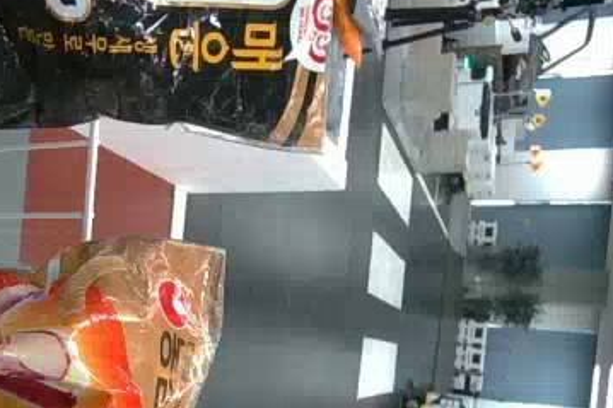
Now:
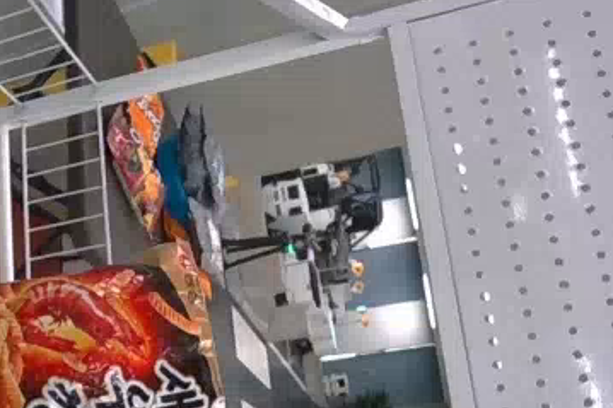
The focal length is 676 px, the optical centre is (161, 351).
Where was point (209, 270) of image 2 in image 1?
[363, 22]
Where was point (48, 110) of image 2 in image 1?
out of view
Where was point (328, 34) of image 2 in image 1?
out of view
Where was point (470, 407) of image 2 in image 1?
out of view
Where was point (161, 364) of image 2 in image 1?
out of view
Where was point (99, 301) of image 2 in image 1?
out of view
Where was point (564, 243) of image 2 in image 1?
out of view
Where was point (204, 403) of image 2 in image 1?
out of view
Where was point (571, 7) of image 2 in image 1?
out of view
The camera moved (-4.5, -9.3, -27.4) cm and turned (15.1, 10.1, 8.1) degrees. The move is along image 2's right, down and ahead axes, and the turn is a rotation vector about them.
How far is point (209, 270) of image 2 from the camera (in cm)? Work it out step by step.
In image 1: (363, 22)
Lens distortion: small
With the camera's turn undone = (363, 22) rotated by (-15.1, -10.1, -8.1) degrees = (196, 214)
Shift in y = 214 - 270 = -56 px
Pixels from centre = 214 - 351 = -137 px
Depth = (focal length · move down - pixels from centre · move ahead) / shift = (676 · (-9.3) - (-137) · (-27.4)) / (-56) = (-6286.8 - 3753.8) / (-56) = -10040.6 / (-56) = 179.3 cm
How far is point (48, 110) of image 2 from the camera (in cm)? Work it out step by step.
In image 1: out of view, so can't triangulate
Depth ≈ 61.4 cm
